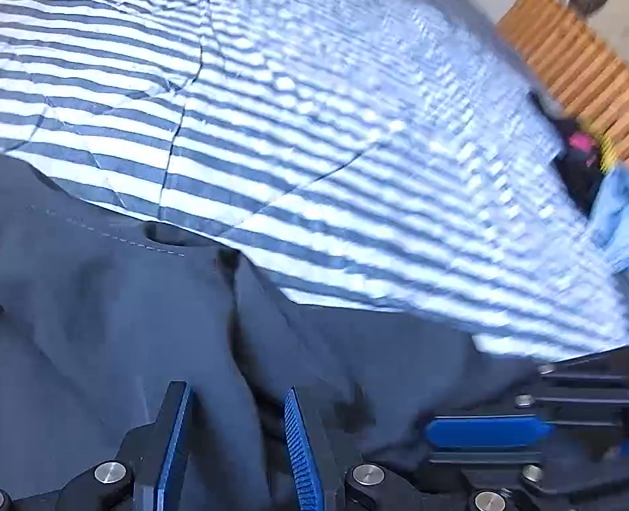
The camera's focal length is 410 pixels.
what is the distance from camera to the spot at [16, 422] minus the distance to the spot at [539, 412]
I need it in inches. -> -1.6
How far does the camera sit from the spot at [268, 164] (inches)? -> 10.3
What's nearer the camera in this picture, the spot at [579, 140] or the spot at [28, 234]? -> spot at [28, 234]
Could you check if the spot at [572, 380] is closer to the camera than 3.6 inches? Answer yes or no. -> no
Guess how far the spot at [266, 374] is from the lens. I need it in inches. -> 5.8
